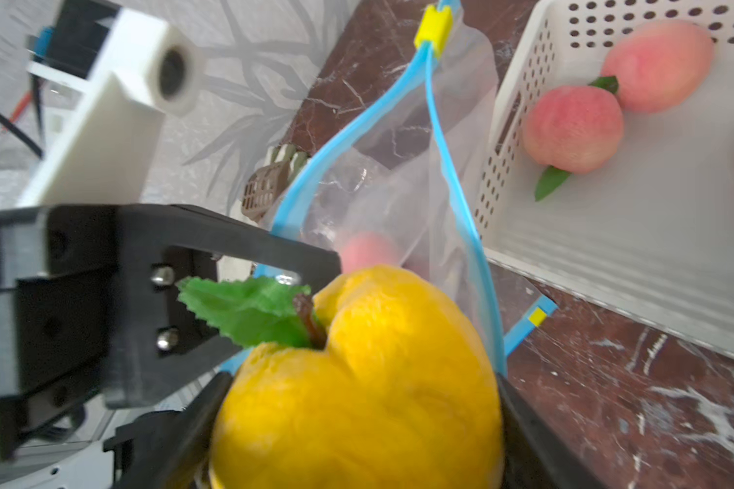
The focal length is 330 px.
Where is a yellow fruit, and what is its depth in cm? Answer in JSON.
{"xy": [371, 412], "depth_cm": 6.6}
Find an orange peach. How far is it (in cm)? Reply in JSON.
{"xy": [573, 127], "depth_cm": 27.8}
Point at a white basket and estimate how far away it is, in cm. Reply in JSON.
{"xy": [658, 237], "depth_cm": 27.5}
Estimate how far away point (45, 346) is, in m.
0.096
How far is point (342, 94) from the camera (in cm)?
58.5
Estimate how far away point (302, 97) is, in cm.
70.0
